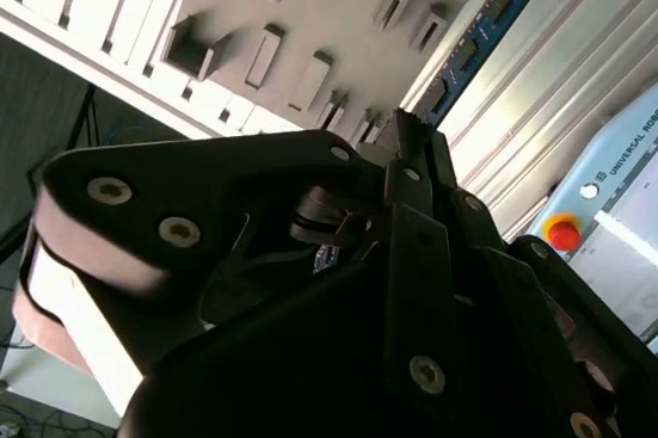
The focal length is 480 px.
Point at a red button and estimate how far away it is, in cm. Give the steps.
Position in the image: (564, 234)
Edge pixels: (548, 236), (580, 236)
Apparent span = 580 - 548 = 32 px
Real span ~ 3.0 cm
Depth = focal length * real span / apparent span = 480 * 3.0 / 32 = 45.0 cm
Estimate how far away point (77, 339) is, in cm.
7.7
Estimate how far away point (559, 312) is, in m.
0.113
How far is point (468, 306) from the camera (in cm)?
9.7
